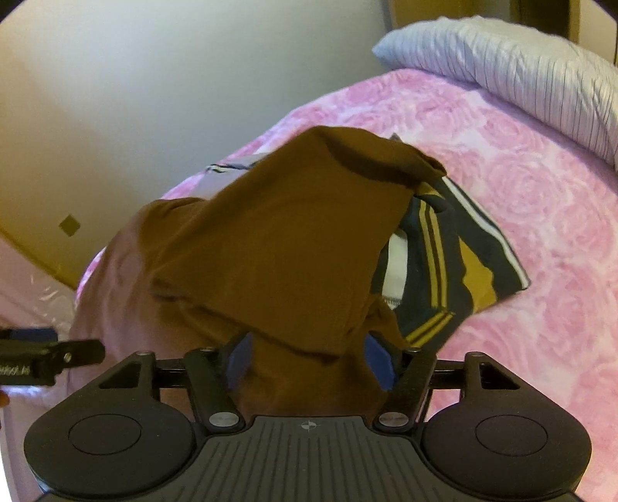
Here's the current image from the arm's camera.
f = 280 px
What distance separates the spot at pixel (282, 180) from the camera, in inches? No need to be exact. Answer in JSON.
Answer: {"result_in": 10}
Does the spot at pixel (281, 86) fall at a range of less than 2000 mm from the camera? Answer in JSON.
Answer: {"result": true}
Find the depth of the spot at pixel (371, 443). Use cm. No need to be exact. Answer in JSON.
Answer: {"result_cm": 5}
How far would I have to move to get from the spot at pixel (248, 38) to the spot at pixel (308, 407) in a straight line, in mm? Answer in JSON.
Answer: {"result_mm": 1294}
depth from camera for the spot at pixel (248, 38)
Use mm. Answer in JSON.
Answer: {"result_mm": 898}
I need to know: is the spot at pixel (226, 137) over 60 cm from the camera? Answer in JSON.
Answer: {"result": true}
